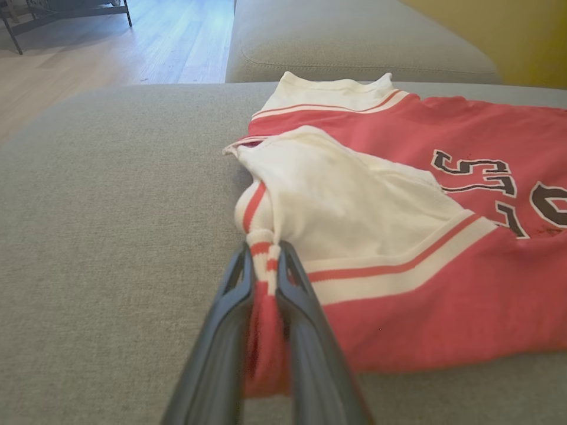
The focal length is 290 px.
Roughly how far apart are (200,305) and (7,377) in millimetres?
95

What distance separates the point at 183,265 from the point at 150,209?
0.181 feet

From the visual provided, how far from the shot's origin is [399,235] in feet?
0.495

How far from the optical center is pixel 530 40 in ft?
1.951

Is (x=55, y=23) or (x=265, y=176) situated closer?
(x=265, y=176)

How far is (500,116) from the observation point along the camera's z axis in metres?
0.288

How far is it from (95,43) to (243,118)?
6.260 feet

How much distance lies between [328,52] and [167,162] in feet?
1.496

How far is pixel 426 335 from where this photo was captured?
0.429ft

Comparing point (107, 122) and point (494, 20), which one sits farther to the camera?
point (494, 20)

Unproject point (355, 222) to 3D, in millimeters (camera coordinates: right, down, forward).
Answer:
(33, 5, 134)

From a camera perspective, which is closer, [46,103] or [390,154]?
[390,154]

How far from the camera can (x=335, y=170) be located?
0.153 m

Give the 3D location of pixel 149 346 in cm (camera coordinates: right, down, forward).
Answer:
(-6.6, 6.6, 13.4)

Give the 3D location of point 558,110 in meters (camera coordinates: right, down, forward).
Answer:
(0.291, -0.108, 0.316)

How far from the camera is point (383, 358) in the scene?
0.408 ft

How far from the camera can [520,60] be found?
0.617m

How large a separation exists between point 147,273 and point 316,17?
0.739 metres

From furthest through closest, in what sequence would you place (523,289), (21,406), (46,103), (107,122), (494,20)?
1. (46,103)
2. (494,20)
3. (107,122)
4. (523,289)
5. (21,406)

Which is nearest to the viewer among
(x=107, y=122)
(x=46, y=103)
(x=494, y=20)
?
(x=107, y=122)

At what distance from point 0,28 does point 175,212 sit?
2777 mm

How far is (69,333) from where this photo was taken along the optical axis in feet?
0.441

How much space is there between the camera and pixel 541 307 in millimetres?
149
